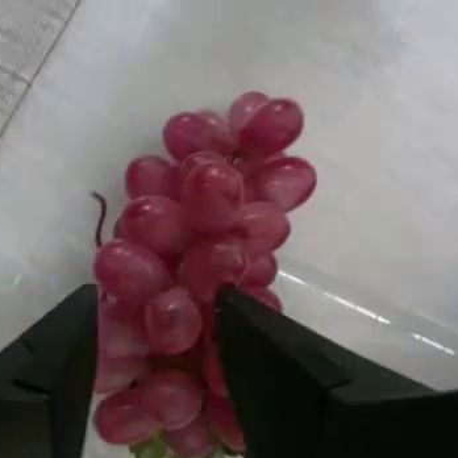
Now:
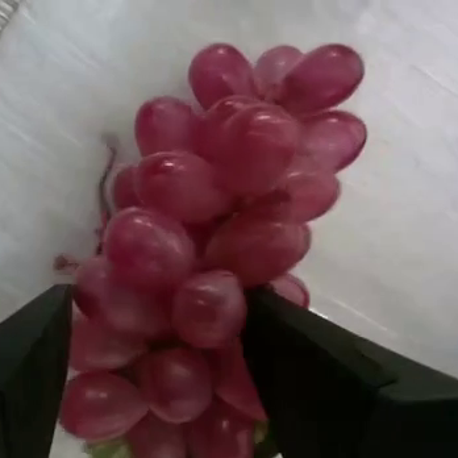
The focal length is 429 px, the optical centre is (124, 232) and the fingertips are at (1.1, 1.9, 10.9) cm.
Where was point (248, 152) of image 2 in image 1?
[204, 198]
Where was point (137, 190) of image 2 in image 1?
[122, 228]
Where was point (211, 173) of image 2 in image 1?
[181, 213]
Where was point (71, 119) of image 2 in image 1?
[81, 169]
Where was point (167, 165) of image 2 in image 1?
[145, 208]
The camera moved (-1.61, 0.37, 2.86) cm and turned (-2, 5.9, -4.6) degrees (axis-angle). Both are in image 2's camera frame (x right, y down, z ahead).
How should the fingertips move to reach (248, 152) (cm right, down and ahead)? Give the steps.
Match in image 1: (204, 198)
Lens distortion: small
Without the rotation = (204, 198) rotated by (2, -5.9, 4.6) degrees = (162, 188)
Shift in x = 162 − 248 = -86 px
Pixels from centre = 162 − 124 = 38 px
Depth = (focal length × move right − pixels from centre × move ahead) ÷ shift = (429 × (-1.61) − 38 × 2.86) ÷ (-86) = (-690.69 − 108.68) ÷ (-86) = -799.37 ÷ (-86) = 9.3 cm
Right of the camera = (x − centre x) × depth ÷ focal length = (248 − 124) × 9.3 ÷ 429 = 2.7 cm
Down from the camera = (y − centre y) × depth ÷ focal length = (152 − 232) × 9.3 ÷ 429 = -1.7 cm
From the fingertips = (right, down, depth) − fingertips = (2.7, -1.7, 9.3) − (1.1, 1.9, 10.9) = (1.6, -3.6, -1.6) cm
Would closing now pinch that exact spot? no
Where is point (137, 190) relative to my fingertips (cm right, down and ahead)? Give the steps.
Match in image 1: (122, 228)
Lens distortion: small
Without the rotation = (122, 228) rotated by (2, -5.9, 4.6) degrees = (79, 211)
Shift in x = 79 − 137 = -58 px
Pixels from centre = 79 − 124 = -45 px
Depth = (focal length × move right − pixels from centre × move ahead) ÷ shift = (429 × (-1.61) − (-45) × 2.86) ÷ (-58) = (-690.69 − (-128.7)) ÷ (-58) = -561.99 ÷ (-58) = 9.7 cm
Right of the camera = (x − centre x) × depth ÷ focal length = (137 − 124) × 9.7 ÷ 429 = 0.3 cm
Down from the camera = (y − centre y) × depth ÷ focal length = (190 − 232) × 9.7 ÷ 429 = -0.9 cm
From the fingertips = (right, down, depth) − fingertips = (0.3, -0.9, 9.7) − (1.1, 1.9, 10.9) = (-0.8, -2.8, -1.2) cm
Would closing now pinch that exact spot? no
